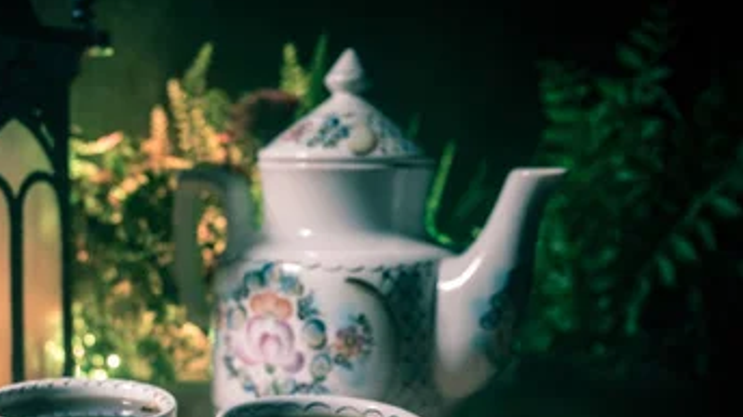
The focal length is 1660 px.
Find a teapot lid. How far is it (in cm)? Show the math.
Position in the image: (344, 126)
Endpoints: (260, 152), (420, 148)
Size in the image = sqrt((420 - 260)**2 + (152 - 148)**2) = 160 px
Actual size ~ 7.6 cm
Distance from the camera = focal length * actual size / size in the image = 1660 * 7.6 / 160 = 78.8 cm
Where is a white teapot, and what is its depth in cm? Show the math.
Position in the image: (355, 266)
Endpoints: (173, 227), (523, 297)
Size in the image = sqrt((523 - 173)**2 + (297 - 227)**2) = 357 px
Actual size ~ 16.7 cm
Distance from the camera = focal length * actual size / size in the image = 1660 * 16.7 / 357 = 77.7 cm
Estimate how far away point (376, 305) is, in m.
0.756
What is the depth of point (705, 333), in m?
1.033
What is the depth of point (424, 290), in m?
0.771
